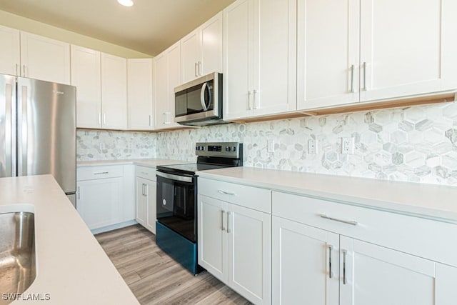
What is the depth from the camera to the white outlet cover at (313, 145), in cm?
171.8
